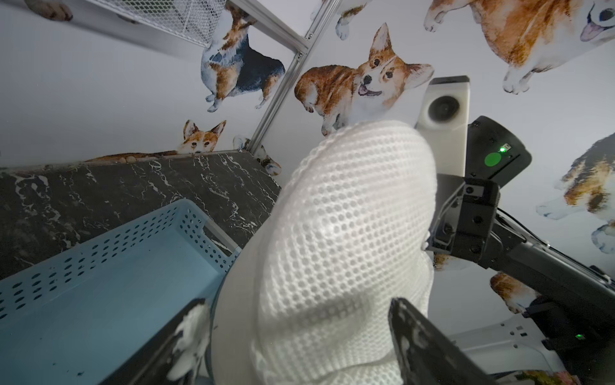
Question: Can you tell how far the blue basket at column 84, row 306 is from the camera? Give it in centimeters.
Answer: ~30.8 cm

Question: Compared with the jaws, is the blue basket at column 84, row 306 on the left or the right?
Answer: Left

